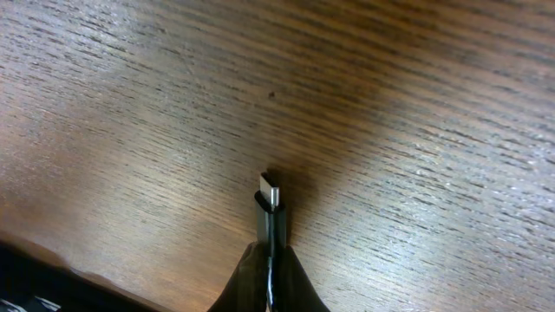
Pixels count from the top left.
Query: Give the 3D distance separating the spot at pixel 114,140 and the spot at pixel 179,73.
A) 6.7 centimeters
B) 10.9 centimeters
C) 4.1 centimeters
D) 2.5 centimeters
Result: C) 4.1 centimeters
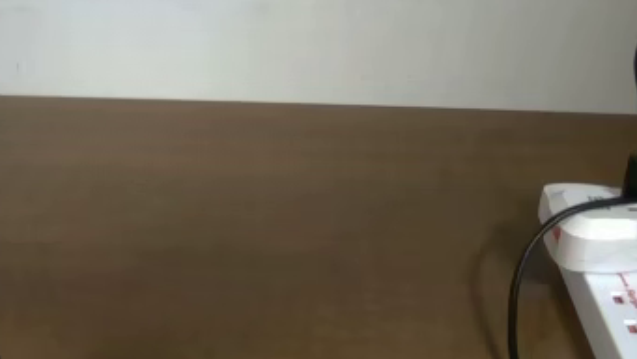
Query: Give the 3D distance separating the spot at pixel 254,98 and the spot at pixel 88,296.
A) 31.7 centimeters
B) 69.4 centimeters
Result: A) 31.7 centimeters
